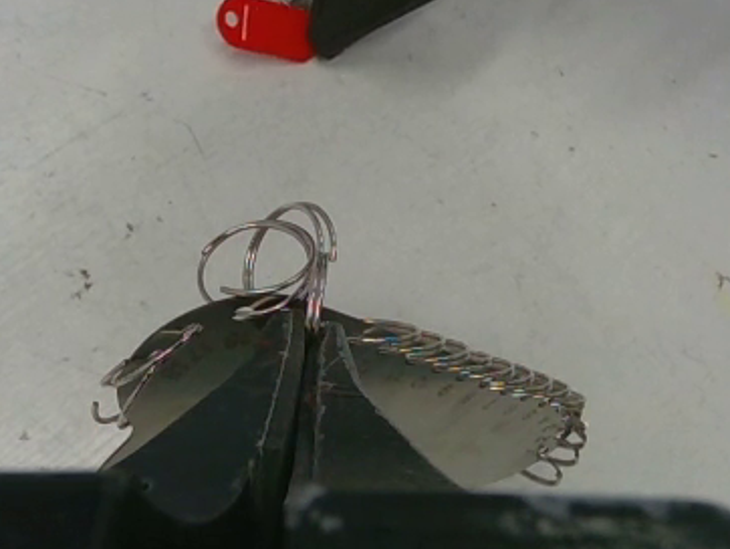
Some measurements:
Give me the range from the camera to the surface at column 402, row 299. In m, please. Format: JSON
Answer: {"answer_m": 0.308}
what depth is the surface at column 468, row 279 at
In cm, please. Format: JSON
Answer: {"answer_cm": 31.8}
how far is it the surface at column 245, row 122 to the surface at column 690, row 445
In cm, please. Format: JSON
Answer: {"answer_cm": 21.8}
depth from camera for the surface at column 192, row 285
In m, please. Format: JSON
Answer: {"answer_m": 0.291}
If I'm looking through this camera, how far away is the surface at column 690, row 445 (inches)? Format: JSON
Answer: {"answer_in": 12.5}
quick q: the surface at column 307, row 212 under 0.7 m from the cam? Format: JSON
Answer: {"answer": true}
